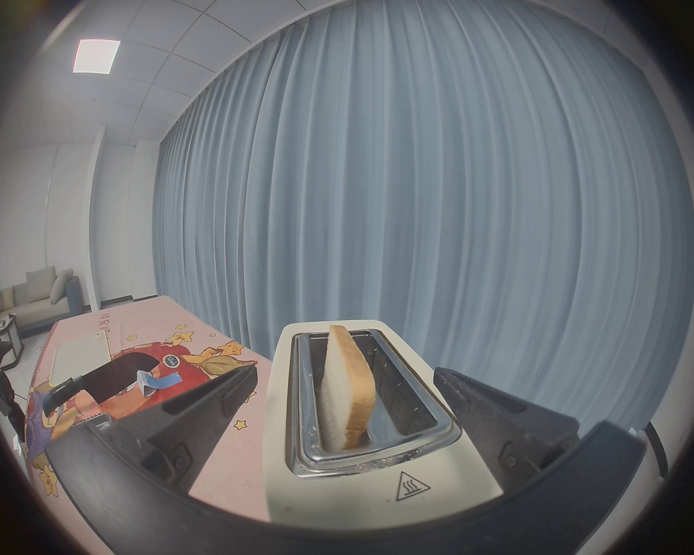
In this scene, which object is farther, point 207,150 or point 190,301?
point 190,301

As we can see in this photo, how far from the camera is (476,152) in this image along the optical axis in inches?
21.39

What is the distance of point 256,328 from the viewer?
3.494 feet

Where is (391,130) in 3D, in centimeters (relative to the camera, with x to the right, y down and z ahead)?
(17.9, -58.9, 62.8)

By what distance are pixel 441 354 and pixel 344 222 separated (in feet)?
2.29

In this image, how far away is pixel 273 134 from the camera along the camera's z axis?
88.0 centimetres

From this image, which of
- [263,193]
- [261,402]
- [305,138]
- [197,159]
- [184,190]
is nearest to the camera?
[261,402]

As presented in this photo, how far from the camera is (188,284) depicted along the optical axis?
154.5 centimetres

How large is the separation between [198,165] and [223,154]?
17.90 inches

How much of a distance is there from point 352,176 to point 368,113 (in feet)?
1.10

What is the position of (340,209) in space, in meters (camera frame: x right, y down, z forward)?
(-0.027, -0.280, 0.762)

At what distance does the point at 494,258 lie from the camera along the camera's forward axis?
0.56m

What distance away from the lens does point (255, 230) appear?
97.7 centimetres

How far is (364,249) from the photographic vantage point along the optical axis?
762 millimetres

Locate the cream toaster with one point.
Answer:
(368,463)

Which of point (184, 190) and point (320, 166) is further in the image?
point (184, 190)

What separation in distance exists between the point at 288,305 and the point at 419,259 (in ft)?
2.30

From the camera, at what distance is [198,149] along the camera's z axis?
125.2cm
